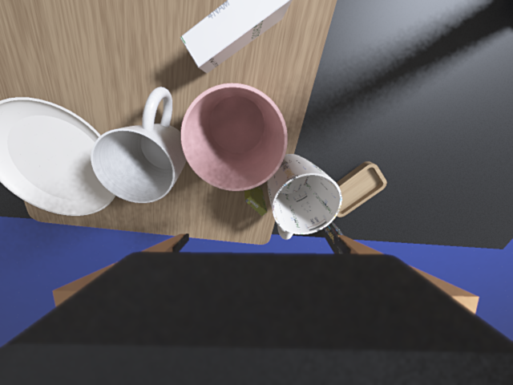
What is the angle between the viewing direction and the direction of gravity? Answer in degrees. around 27°
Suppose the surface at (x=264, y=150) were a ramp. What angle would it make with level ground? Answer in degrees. around 86°
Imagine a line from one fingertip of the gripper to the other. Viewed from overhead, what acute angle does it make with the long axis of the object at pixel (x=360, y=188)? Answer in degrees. around 41°
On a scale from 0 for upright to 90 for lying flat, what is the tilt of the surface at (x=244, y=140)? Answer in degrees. around 90°
